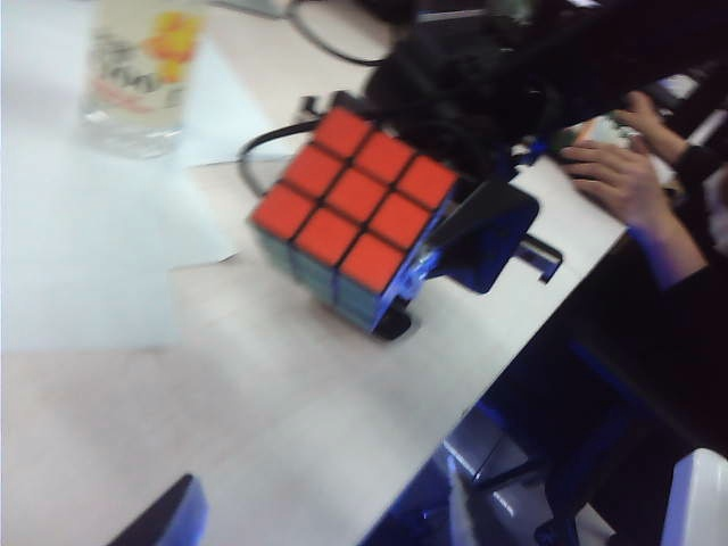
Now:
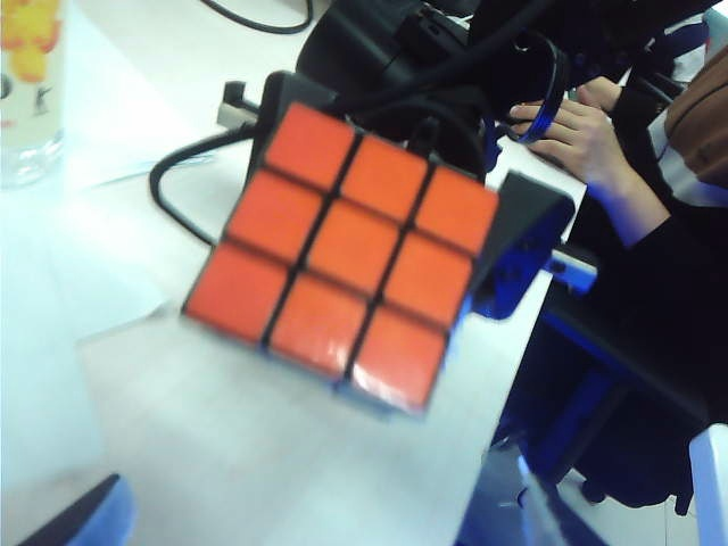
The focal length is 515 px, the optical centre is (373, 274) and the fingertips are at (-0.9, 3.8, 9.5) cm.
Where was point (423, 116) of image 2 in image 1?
[442, 132]
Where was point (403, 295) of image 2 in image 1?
[381, 227]
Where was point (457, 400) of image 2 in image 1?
[451, 370]
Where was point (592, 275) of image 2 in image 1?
[554, 264]
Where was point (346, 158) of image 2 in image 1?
[361, 142]
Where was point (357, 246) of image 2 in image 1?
[358, 194]
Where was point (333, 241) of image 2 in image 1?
[344, 190]
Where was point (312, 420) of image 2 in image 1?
[329, 356]
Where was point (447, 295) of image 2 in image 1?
[409, 231]
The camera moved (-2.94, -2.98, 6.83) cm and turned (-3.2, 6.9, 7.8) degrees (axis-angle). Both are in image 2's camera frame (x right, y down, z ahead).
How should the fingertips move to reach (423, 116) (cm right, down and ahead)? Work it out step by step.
Same point in image 1: (442, 132)
Lens distortion: small
With the camera's turn undone = (442, 132) rotated by (3.2, -6.9, -7.8) degrees = (358, 98)
Disparity in x = 358 - 423 = -65 px
Pixels from centre = 358 - 373 = -15 px
Depth = (focal length * move right - pixels from centre * move ahead) / disparity = (515 * (-2.94) - (-15) * 6.83) / (-65) = (-1514.1 - (-102.45)) / (-65) = -1411.65 / (-65) = 21.7 cm
Right of the camera = (x - centre x) * depth / focal length = (423 - 373) * 21.7 / 515 = 2.1 cm
Down from the camera = (y - centre y) * depth / focal length = (116 - 274) * 21.7 / 515 = -6.7 cm
From the fingertips = (right, down, depth) - fingertips = (2.1, -6.7, 21.7) - (-0.9, 3.8, 9.5) = (3.0, -10.5, 12.2) cm
If I closed now, would that point be between the fingertips? no
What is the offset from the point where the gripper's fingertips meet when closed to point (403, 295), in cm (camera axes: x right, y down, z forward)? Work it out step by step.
Same point in image 1: (381, 227)
Lens distortion: small
With the camera's turn undone = (381, 227) rotated by (3.2, -6.9, -7.8) degrees = (310, 201)
Disparity in y = 201 - 295 = -94 px
Pixels from centre = 201 - 274 = -73 px
Depth = (focal length * move down - pixels from centre * move ahead) / disparity = (515 * (-2.98) - (-73) * 6.83) / (-94) = (-1534.7 - (-498.59)) / (-94) = -1036.11 / (-94) = 11.0 cm
Right of the camera = (x - centre x) * depth / focal length = (403 - 373) * 11.0 / 515 = 0.6 cm
Down from the camera = (y - centre y) * depth / focal length = (295 - 274) * 11.0 / 515 = 0.4 cm
From the fingertips = (right, down, depth) - fingertips = (0.6, 0.4, 11.0) - (-0.9, 3.8, 9.5) = (1.5, -3.4, 1.5) cm
If I closed now, would that point be between the fingertips? no
